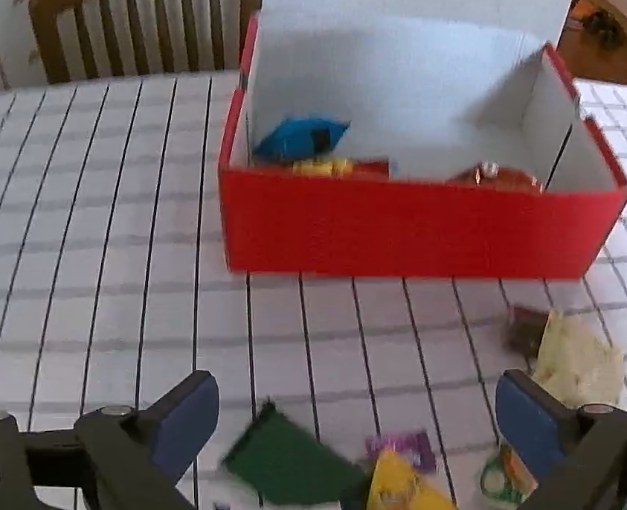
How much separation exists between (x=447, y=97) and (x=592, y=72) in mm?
2069

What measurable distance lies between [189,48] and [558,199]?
888mm

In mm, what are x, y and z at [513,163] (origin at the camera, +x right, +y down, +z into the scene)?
(193, -89, 510)

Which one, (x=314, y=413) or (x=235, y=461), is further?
(x=314, y=413)

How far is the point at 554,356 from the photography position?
13.08 inches

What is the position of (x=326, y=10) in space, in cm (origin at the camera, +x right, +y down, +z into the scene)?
(2.4, -55.5, 118.4)

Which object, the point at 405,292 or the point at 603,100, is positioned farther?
the point at 603,100

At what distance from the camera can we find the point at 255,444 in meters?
0.315

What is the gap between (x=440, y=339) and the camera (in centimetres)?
38.0

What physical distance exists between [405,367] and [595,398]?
0.422 feet

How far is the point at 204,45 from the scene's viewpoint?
1043 millimetres

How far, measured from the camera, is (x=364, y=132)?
0.523 m

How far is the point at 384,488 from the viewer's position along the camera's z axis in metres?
0.288

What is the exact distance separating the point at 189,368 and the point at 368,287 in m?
0.142

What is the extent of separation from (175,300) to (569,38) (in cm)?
261.6

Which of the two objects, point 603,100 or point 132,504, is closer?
point 132,504

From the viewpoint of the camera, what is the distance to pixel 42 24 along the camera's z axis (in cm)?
75.4

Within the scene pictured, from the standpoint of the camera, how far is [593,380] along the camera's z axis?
1.036 feet

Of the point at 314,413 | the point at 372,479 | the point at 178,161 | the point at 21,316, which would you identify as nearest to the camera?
the point at 372,479

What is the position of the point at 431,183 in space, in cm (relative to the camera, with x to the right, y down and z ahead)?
(7.0, -4.3, 32.5)

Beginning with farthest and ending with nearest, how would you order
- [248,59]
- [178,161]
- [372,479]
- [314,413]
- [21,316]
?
1. [178,161]
2. [248,59]
3. [21,316]
4. [314,413]
5. [372,479]

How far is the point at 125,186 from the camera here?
465 mm

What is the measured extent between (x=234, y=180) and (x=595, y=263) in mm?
309
